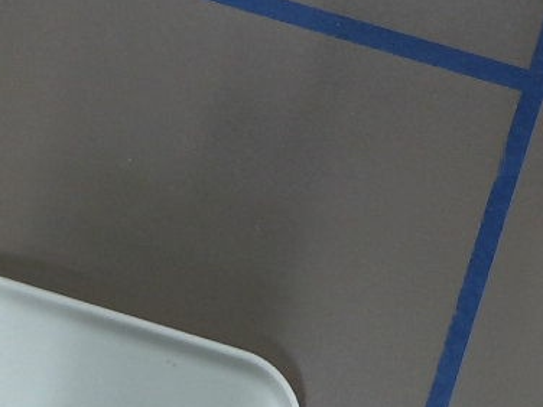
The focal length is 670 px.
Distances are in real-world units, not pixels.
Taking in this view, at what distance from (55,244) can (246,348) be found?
0.326 ft

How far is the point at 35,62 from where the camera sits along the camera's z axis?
308 mm

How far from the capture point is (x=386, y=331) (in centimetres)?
30.0

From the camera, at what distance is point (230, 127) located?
30.2 centimetres

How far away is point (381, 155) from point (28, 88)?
16.4cm

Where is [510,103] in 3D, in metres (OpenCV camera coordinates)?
(0.107, -0.045, 0.293)

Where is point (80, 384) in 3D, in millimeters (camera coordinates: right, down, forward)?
(-87, 82, 307)

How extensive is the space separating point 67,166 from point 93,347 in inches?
3.26

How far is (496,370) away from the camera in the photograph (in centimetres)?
29.7

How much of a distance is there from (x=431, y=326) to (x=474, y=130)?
9.1 centimetres

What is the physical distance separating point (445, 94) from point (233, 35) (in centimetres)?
9.9

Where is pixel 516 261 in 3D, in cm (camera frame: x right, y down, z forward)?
(11.0, 2.6, 29.5)

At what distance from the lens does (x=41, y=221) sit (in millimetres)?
310

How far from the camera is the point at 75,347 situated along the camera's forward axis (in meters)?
0.306

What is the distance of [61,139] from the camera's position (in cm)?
30.8

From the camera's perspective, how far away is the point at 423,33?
0.295 metres

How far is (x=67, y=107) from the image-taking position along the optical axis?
0.307 meters

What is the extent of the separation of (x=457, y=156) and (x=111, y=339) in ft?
0.578
